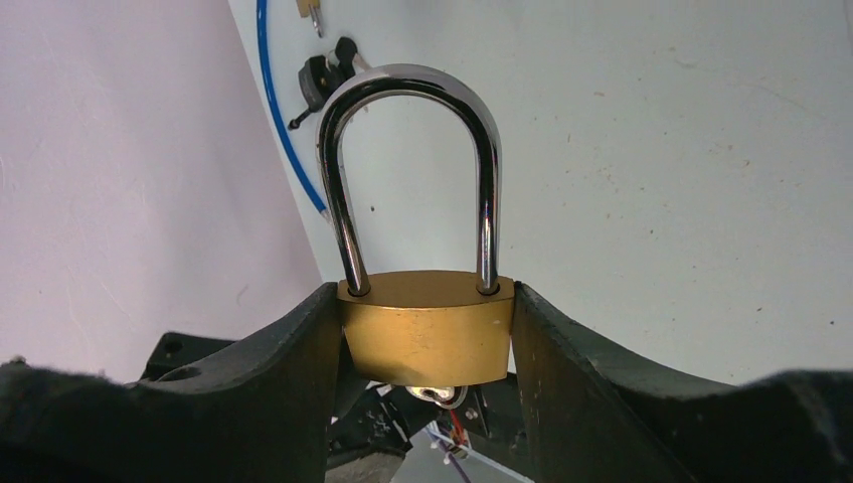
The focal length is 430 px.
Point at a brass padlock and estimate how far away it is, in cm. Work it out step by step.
Position in the image: (428, 319)
Opposite edges: (336, 234), (498, 218)
Size in pixels = sqrt((498 - 336)**2 + (234 - 218)**2) = 163 px
Actual size ~ 4.6 cm
Depth = focal length * actual size / size in pixels = 430 * 4.6 / 163 = 12.1 cm
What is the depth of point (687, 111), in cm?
24.9
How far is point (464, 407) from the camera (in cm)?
51.5
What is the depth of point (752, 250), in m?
0.25
